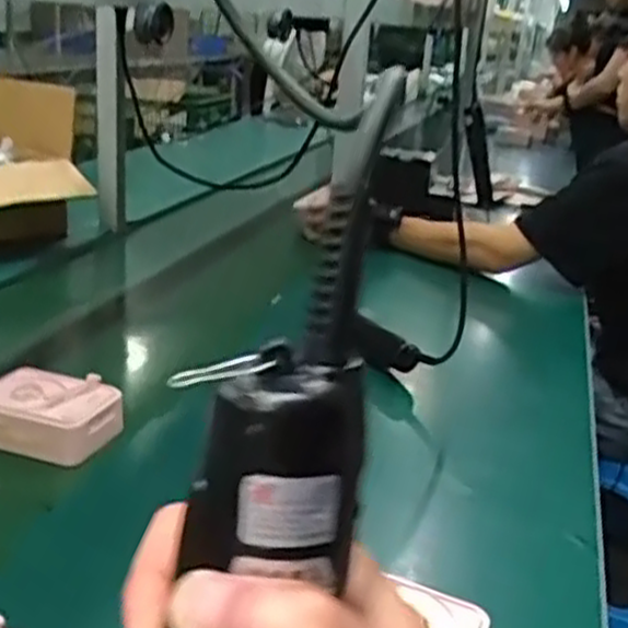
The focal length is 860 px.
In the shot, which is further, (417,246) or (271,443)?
(417,246)

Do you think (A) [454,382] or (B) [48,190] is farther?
(B) [48,190]

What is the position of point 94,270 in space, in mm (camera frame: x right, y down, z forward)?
(-385, -76, 1496)

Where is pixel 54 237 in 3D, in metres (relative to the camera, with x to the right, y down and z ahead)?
(-0.460, -0.135, 1.511)

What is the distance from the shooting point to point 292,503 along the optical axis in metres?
0.190

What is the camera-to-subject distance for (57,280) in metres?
1.408

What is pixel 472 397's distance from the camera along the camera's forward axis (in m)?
1.009

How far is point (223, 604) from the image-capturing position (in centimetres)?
18.2

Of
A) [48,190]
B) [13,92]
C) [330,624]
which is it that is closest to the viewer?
[330,624]

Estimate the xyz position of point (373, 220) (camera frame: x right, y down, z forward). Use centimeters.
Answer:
(10.8, -17.1, 158.8)

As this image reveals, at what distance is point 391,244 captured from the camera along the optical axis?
155.2 centimetres

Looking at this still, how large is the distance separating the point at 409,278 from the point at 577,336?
284 millimetres

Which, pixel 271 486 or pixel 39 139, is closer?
pixel 271 486

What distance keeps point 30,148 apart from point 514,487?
1189mm

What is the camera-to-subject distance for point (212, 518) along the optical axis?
19.6 cm

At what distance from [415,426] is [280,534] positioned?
75.2 cm

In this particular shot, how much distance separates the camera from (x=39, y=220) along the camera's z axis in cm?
146.6

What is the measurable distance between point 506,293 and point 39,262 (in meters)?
0.757

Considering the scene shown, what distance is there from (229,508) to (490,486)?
64.2 cm

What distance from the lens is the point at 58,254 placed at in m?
1.429

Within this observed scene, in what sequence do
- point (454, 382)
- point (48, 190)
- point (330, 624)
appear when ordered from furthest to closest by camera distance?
1. point (48, 190)
2. point (454, 382)
3. point (330, 624)

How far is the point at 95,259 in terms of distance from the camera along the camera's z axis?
4.946 feet
